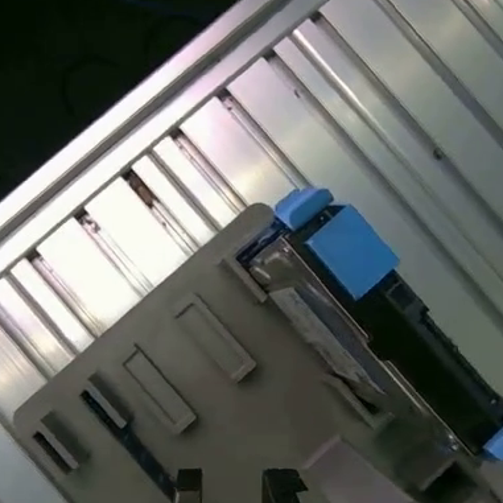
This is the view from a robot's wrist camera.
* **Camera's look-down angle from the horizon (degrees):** 81
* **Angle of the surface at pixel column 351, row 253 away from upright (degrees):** 89
